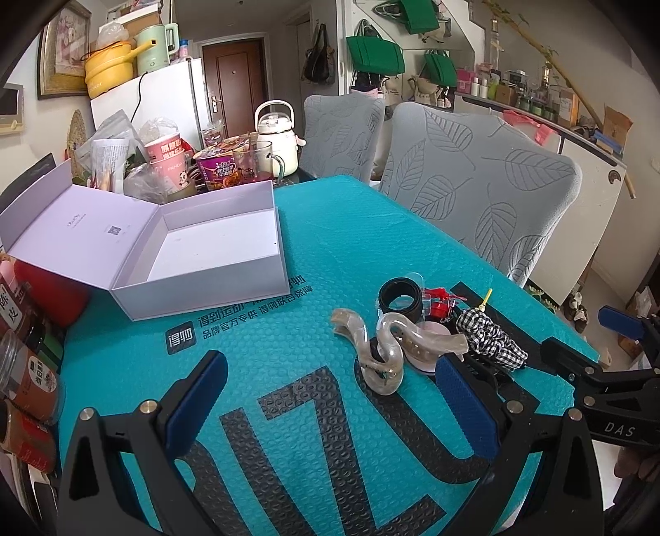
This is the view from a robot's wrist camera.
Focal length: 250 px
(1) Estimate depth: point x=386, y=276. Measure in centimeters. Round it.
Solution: Around 30 centimeters.
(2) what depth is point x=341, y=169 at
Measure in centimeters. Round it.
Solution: Around 77 centimeters.
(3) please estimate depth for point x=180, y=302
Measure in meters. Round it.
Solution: Around 0.26 meters.
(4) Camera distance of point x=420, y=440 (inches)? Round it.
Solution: Around 6 inches.
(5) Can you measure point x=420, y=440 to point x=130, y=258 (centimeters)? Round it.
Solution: Around 39 centimeters.
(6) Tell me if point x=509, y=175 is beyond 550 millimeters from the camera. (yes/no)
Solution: No.
